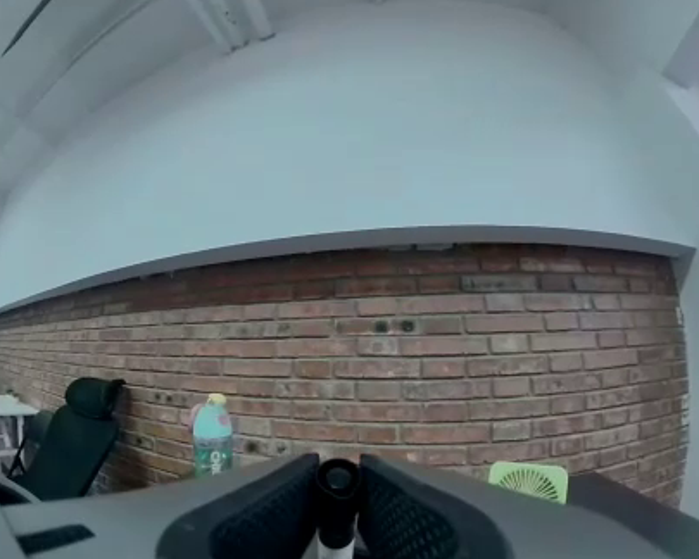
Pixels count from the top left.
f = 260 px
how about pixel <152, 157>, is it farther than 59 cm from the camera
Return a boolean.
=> True
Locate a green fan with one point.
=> <535, 485>
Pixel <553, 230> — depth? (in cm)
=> 61.0 cm
